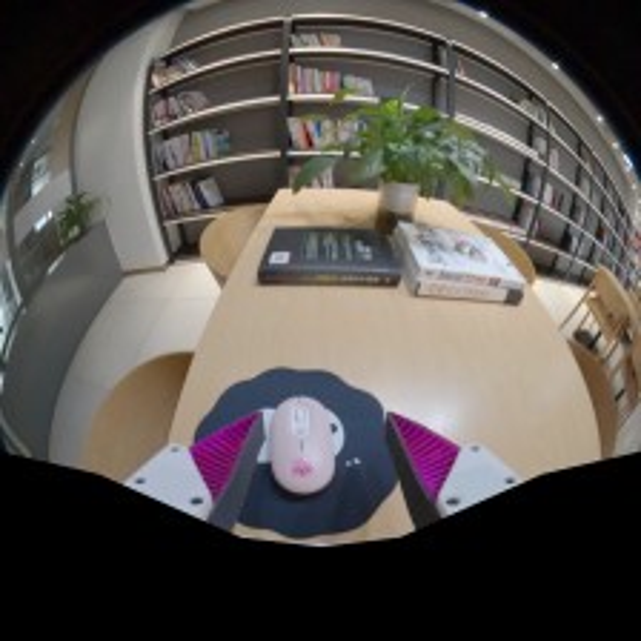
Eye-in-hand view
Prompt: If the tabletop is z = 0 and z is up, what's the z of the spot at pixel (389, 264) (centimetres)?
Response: 3.0

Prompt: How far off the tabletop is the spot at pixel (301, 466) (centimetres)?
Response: 3.9

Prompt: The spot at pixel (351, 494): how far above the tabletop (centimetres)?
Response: 0.0

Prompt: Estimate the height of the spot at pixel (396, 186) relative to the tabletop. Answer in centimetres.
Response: 12.9

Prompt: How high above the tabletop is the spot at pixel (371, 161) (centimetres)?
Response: 19.3

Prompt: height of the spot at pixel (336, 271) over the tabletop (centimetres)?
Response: 2.7

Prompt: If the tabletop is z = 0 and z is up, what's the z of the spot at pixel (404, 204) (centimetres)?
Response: 8.6

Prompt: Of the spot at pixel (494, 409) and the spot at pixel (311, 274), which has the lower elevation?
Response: spot at pixel (494, 409)

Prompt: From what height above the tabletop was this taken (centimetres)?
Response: 26.1

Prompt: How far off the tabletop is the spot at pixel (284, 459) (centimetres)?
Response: 3.7

